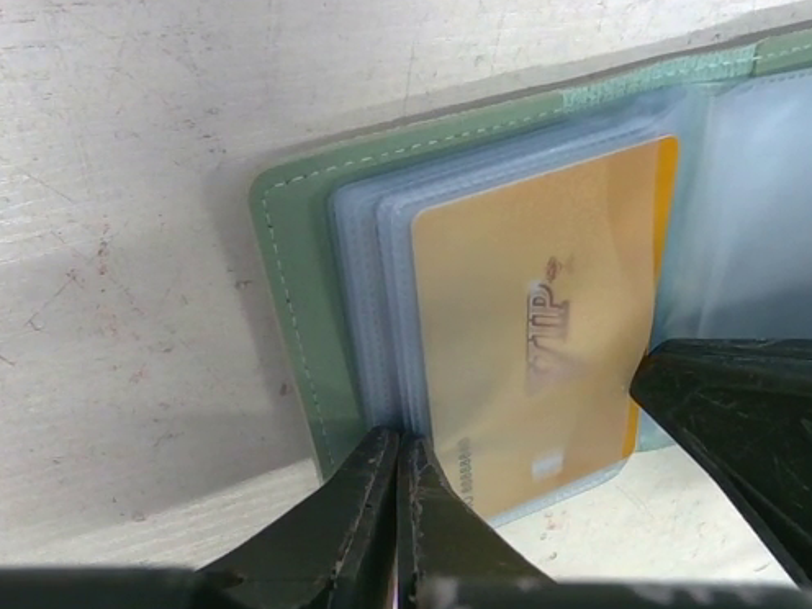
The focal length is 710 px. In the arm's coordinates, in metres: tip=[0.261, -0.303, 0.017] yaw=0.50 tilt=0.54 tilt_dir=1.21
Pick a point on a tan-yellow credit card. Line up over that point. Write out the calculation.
Tan-yellow credit card: pixel (539, 252)
Spot straight below the gripper: (381, 420)
Gap right in the picture: about 0.025 m
Gap up in the picture: about 0.042 m
Picture right, in the arm's axes = (cos(yaw), sin(yaw)) = (cos(0.50), sin(0.50)) = (0.878, 0.479)
Picture up, in the arm's axes = (-sin(yaw), cos(yaw)) = (-0.479, 0.878)
Move = gap right * picture right + gap up * picture up = 0.025 * (0.878, 0.479) + 0.042 * (-0.479, 0.878) = (0.002, 0.049) m
Goal = tip + move = (0.261, -0.303) + (0.002, 0.049) = (0.263, -0.254) m
Length of the move = sqrt(0.002^2 + 0.049^2) = 0.049 m
Lined up to begin with (within 0.02 m)? 0.049 >= 0.02, so no
